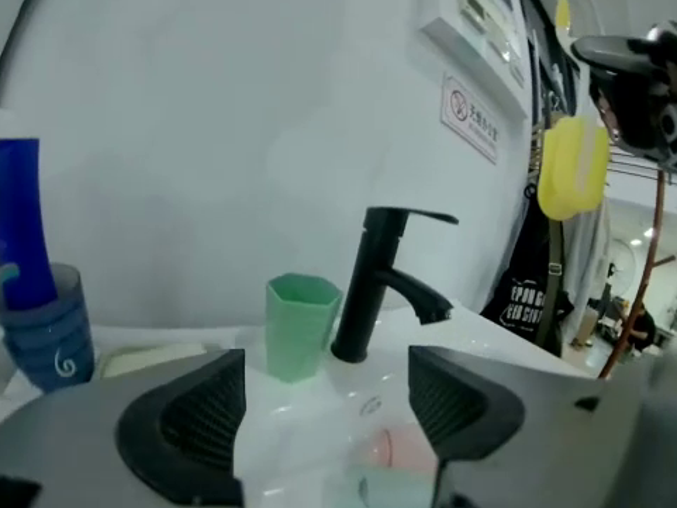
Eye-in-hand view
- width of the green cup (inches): 2.3
